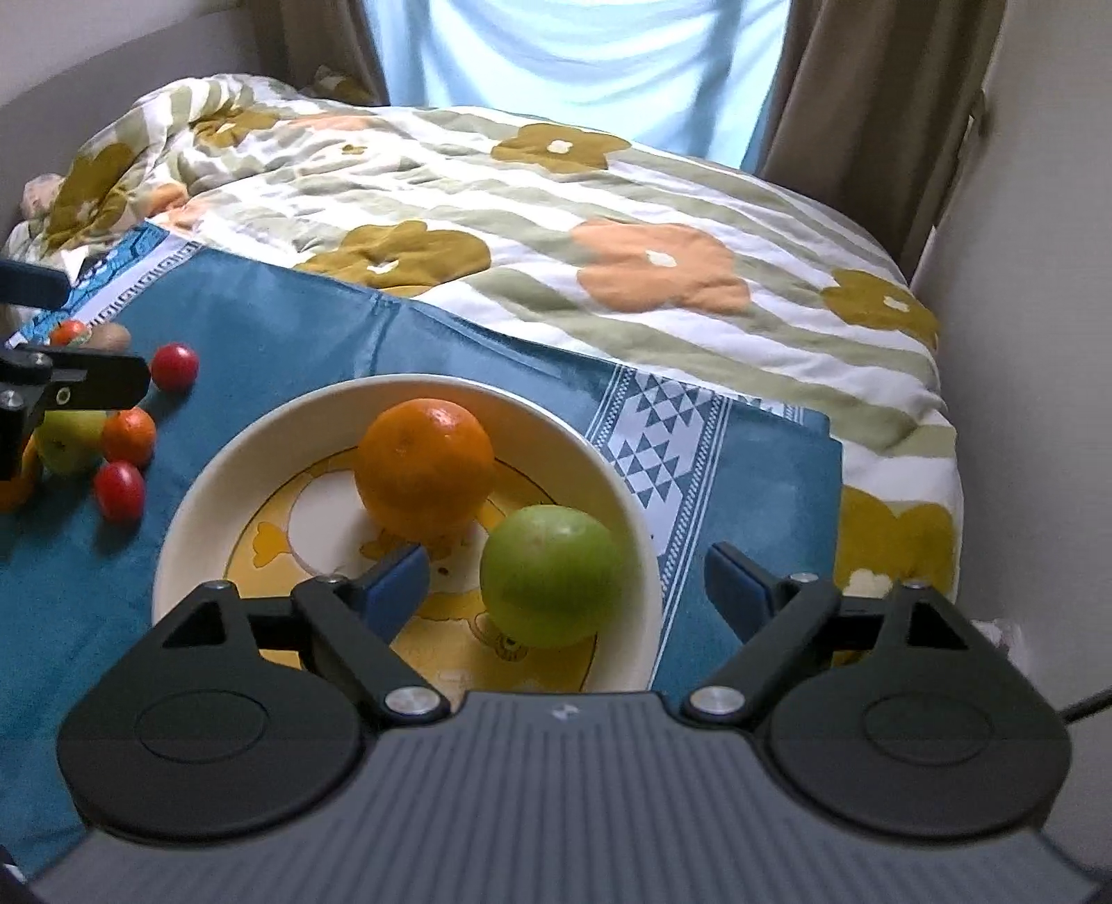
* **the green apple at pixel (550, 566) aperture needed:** 5.0 cm
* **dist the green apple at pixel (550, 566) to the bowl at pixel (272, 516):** 13.7 cm
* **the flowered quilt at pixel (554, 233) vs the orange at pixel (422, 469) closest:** the orange
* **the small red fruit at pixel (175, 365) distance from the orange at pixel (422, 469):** 19.9 cm
